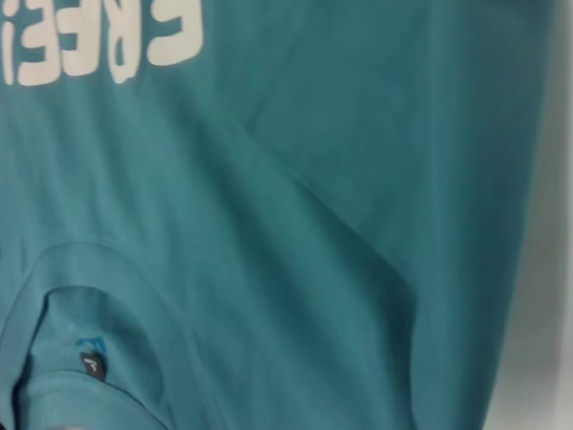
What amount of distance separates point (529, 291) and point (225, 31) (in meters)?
0.150

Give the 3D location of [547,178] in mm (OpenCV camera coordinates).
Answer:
(76, -11, 200)

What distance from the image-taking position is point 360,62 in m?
0.232

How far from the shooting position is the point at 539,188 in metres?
0.201

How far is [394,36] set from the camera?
22.3 centimetres

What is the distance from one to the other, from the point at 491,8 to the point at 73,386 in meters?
0.276

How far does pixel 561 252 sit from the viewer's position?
0.652 feet

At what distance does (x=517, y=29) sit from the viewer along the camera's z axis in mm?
198

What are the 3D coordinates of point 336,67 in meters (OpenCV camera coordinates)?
(0.018, -0.052, 0.238)

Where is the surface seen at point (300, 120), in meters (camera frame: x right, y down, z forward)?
(0.005, -0.035, 0.249)

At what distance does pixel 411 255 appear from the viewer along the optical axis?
224 mm

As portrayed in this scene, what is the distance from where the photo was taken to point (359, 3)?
0.230 meters

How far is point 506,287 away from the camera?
0.207 meters

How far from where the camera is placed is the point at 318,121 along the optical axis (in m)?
0.244
